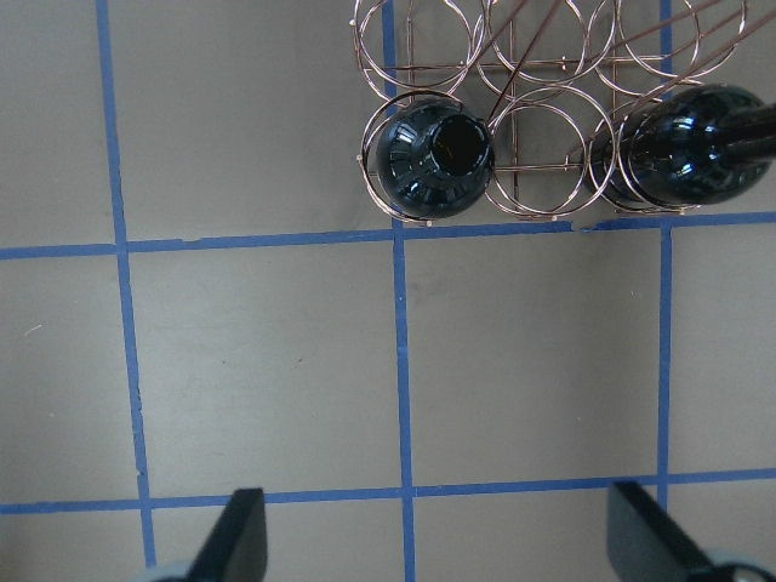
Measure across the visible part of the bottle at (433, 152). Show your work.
Physical size ≈ 6.9 cm
Edges: (425, 98), (444, 215)
Size in pixels = √((444 - 425)² + (215 - 98)²) = 119 px
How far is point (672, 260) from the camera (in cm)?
49.8
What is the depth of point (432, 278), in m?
0.50
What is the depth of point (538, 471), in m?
0.52
